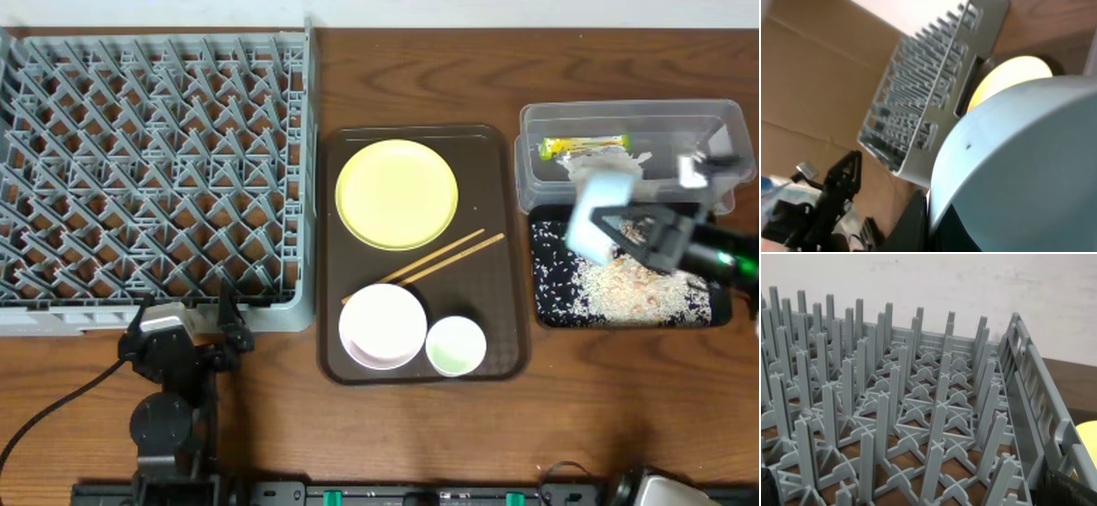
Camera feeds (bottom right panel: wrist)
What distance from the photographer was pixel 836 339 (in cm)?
43.1

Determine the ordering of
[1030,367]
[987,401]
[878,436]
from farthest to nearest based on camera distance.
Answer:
[1030,367]
[987,401]
[878,436]

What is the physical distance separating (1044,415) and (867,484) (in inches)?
7.21

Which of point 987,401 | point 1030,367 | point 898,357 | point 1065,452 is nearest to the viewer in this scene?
point 1065,452

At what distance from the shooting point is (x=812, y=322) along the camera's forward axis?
51.6 cm

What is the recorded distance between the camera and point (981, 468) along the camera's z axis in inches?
11.39

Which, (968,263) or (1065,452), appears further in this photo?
(968,263)

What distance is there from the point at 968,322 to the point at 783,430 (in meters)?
0.410

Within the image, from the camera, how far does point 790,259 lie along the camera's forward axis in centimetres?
56.6

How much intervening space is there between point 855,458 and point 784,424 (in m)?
0.085

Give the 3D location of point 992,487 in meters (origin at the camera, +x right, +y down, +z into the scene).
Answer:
(0.048, 0.082, 0.227)

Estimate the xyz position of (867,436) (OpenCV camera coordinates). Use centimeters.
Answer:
(-4.8, 4.4, 22.3)

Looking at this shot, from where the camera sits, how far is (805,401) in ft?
1.110

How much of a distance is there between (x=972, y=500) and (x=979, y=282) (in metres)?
0.405

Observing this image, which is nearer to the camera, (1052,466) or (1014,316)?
(1052,466)

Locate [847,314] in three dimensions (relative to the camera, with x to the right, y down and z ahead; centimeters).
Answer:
(-13.3, -10.6, 47.1)

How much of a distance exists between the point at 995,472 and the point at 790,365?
0.312 m

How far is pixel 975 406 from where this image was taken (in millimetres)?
400

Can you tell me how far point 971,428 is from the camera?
1.168 ft

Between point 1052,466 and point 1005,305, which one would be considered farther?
point 1005,305

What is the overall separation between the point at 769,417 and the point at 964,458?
0.219 m

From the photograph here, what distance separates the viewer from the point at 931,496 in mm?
241

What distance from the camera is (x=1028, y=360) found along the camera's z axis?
14.90 inches
